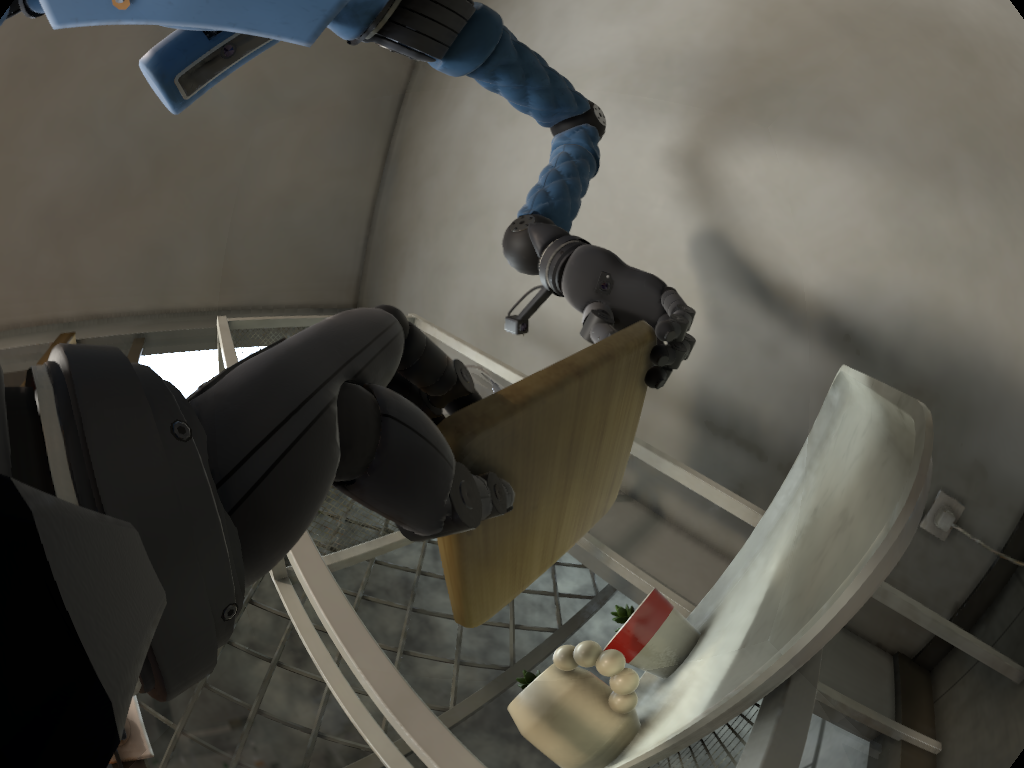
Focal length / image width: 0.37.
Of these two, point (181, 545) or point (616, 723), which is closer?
point (181, 545)

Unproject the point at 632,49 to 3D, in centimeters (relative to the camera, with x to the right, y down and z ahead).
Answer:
(32.1, -89.1, 69.5)

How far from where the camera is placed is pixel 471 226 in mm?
1166

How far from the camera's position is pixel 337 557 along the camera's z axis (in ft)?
1.540

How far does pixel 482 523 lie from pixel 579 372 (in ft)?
0.307

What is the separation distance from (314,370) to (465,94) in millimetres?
1522

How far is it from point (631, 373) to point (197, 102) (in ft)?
5.849

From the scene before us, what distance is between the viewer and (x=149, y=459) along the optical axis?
0.032m

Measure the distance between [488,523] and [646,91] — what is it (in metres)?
1.012

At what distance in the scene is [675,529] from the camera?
0.777 metres

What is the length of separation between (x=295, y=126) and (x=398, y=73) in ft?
1.861

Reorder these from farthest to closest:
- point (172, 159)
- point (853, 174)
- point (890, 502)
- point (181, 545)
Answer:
point (172, 159) > point (853, 174) > point (890, 502) > point (181, 545)

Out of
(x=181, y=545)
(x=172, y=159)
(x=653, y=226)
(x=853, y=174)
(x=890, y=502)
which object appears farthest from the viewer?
(x=172, y=159)

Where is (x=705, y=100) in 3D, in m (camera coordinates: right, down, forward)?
(0.441, -0.646, 0.614)

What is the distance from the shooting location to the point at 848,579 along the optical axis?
77 mm

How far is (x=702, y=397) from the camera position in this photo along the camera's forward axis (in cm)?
73.6

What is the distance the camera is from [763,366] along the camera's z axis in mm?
639

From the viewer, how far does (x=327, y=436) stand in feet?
0.229

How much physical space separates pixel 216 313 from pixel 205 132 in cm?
77.0

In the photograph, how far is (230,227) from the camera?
1.174m

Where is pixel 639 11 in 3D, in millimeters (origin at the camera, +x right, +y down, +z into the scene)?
(354, -1035, 644)

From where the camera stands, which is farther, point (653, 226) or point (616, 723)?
point (653, 226)

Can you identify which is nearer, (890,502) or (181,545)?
(181,545)
